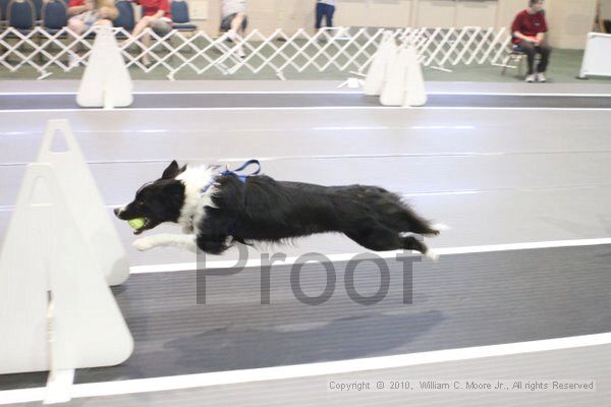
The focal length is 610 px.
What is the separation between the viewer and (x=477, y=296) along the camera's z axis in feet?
11.1

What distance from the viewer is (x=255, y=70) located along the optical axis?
34.9 ft

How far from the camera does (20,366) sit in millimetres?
2496

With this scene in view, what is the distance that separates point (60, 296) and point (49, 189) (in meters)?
0.44

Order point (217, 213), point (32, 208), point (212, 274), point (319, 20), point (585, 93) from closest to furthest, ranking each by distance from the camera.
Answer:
point (32, 208)
point (217, 213)
point (212, 274)
point (585, 93)
point (319, 20)

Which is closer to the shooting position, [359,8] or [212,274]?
[212,274]

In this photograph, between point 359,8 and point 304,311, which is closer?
point 304,311

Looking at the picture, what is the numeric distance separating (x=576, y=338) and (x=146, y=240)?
6.98ft

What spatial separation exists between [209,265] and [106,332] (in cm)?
116

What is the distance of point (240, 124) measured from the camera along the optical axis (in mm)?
7031

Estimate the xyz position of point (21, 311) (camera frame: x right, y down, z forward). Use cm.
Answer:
(-113, 43, 244)

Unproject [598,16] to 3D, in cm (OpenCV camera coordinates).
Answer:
(786, -502, 1647)

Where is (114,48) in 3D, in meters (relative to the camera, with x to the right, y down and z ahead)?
(-2.35, -1.91, 7.54)

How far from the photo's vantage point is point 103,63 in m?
7.54

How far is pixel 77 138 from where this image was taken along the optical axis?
610 centimetres

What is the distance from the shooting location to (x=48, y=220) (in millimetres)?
2367

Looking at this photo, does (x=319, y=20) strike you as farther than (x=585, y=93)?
Yes

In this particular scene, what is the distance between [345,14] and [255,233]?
13.2 m

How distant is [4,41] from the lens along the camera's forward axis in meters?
10.4

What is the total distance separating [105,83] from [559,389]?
21.2 ft

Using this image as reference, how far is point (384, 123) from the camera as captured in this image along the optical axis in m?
7.39

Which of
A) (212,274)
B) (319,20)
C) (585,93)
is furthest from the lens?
(319,20)

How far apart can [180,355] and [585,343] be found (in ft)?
6.29
